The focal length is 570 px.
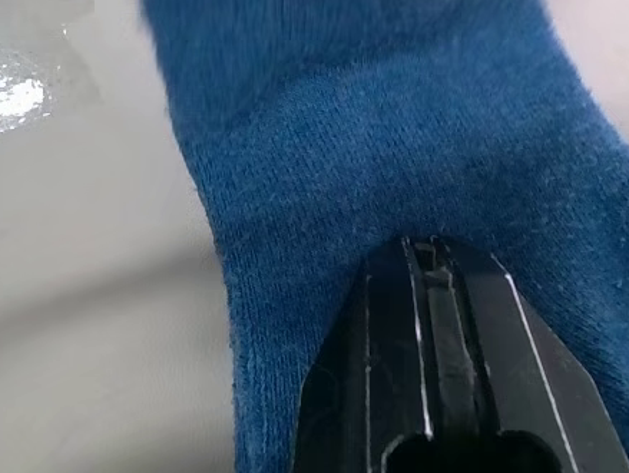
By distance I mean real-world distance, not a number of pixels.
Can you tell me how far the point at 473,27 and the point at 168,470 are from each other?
91 mm

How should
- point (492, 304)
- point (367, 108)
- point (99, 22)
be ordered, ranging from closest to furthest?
1. point (492, 304)
2. point (367, 108)
3. point (99, 22)

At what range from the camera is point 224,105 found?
0.313 ft

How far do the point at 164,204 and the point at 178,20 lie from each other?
0.111ft

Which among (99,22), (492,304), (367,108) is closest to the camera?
(492,304)

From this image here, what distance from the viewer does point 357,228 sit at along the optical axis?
0.301 ft

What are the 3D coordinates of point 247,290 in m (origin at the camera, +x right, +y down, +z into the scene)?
(-0.010, 0.008, 0.090)

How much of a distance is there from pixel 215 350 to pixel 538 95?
0.239 feet

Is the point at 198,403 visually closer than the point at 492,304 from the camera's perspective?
No

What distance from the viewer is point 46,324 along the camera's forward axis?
3.98 inches

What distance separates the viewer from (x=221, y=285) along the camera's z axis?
0.106 m

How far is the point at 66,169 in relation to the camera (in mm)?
110

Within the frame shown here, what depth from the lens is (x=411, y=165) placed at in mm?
93

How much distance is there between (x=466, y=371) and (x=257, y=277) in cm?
3.8

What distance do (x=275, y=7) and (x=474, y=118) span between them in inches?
1.52

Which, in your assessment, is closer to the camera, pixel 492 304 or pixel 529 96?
pixel 492 304

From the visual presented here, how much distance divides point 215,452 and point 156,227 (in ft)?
0.135

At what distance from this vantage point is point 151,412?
96mm

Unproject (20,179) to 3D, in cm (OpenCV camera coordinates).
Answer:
(-5.5, -1.1, 10.9)

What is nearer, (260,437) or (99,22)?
(260,437)

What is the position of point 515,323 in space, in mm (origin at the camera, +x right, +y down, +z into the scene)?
(25, 11, 69)

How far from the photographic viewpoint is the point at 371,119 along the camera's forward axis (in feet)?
0.309

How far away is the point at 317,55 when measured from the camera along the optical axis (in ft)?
0.310
